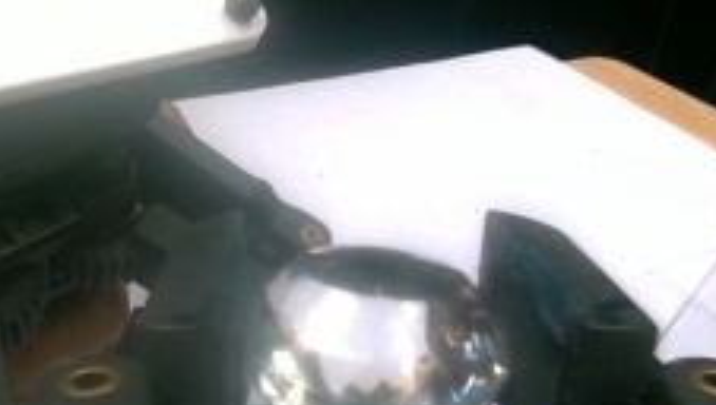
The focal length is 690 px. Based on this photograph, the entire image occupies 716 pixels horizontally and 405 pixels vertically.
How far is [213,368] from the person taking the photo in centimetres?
7.3

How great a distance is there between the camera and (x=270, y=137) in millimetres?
454

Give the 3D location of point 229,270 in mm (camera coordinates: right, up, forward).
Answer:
(-16, -9, 86)

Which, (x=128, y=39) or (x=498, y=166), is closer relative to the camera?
(x=128, y=39)

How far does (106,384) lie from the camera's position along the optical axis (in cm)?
6.6

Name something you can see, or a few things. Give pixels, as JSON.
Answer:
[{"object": "clear crystal knob", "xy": [375, 346]}]

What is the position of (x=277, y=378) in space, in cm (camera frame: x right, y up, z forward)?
(-0.9, -2.0, 7.8)

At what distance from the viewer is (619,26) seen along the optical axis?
148.2 cm

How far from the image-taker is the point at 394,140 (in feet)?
1.520

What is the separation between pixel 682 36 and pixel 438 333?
1485 millimetres

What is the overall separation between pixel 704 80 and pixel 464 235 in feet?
3.942

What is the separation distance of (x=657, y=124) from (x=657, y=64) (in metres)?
1.031

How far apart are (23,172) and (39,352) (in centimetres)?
5.6

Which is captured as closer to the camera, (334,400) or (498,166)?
(334,400)

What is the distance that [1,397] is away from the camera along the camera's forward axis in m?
0.114

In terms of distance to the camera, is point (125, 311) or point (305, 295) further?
point (125, 311)

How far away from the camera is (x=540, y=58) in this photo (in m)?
0.603

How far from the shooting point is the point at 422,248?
36.6cm
